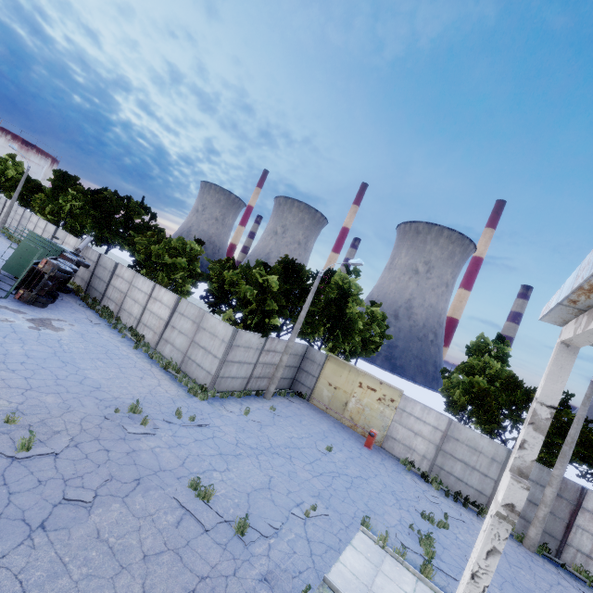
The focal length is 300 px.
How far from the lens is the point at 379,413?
19562 mm

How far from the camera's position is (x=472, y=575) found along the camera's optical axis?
548 cm

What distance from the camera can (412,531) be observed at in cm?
1127

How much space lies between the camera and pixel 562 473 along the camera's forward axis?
14023mm

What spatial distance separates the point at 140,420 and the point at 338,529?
7.87 m

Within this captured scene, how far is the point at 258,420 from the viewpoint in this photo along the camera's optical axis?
1516cm

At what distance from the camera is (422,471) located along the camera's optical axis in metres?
17.0

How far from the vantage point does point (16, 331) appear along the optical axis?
1362cm

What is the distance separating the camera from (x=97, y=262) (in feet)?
82.1

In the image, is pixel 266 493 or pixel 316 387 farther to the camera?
pixel 316 387

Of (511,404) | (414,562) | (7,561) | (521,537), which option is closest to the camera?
(7,561)

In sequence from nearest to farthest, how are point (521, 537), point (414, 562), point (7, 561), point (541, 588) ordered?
point (7, 561) → point (414, 562) → point (541, 588) → point (521, 537)

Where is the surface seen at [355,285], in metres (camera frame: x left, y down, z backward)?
(-5.46, -0.99, -27.53)

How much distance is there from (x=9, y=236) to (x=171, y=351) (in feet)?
104

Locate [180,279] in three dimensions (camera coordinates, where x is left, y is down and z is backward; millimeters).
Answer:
(9192, -1355, -23438)

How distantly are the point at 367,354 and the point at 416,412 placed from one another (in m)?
18.9

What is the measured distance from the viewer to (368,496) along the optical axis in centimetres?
1259

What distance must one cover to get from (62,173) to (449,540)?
55274mm

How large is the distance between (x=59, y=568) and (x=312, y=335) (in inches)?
684

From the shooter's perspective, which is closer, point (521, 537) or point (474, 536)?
point (474, 536)

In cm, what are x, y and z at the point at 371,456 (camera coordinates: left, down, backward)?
(-427, 916, -1698)

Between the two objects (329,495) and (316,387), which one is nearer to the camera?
(329,495)

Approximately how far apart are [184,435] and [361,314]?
19682 mm
